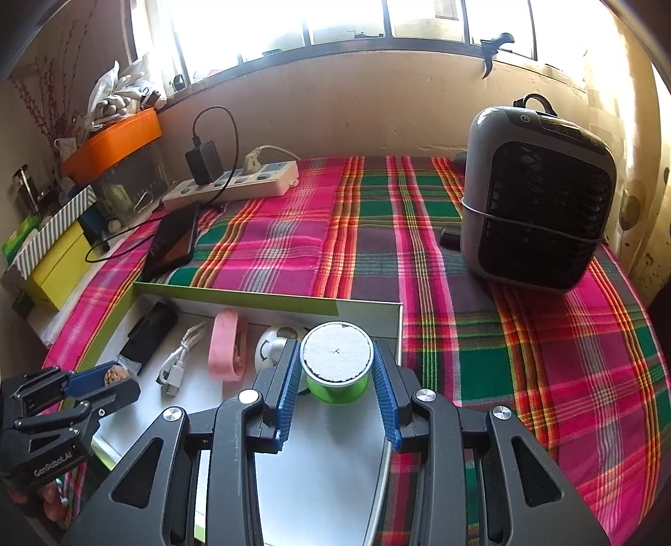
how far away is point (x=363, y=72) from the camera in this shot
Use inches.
About 12.9 inches.
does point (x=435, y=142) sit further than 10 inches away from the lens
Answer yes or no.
Yes
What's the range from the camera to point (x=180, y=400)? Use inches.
Maybe 5.7 inches.
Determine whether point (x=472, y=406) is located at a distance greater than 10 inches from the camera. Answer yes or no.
No
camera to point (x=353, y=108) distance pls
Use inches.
Approximately 15.0 inches.
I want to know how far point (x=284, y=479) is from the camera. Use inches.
I'd say 4.3 inches.
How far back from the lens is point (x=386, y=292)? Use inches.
Roughly 7.6 inches from the viewpoint.
